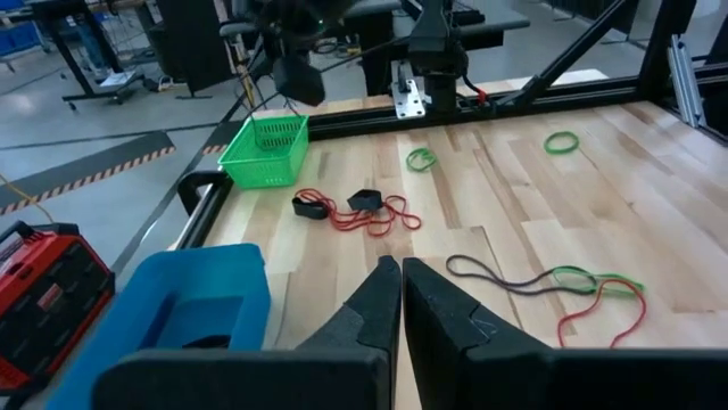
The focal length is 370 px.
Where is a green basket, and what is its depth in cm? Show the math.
Position in the image: (262, 160)
Edges: (224, 152), (305, 152)
Size in the image = 305 − 224 = 81 px
True size ≈ 12.4 cm
Distance = focal length × true size ÷ size in the image = 370 × 12.4 ÷ 81 = 56.6 cm
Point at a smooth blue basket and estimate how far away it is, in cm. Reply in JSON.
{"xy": [193, 297], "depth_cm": 40.2}
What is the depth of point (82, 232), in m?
2.061
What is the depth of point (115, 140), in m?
3.074
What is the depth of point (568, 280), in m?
0.365
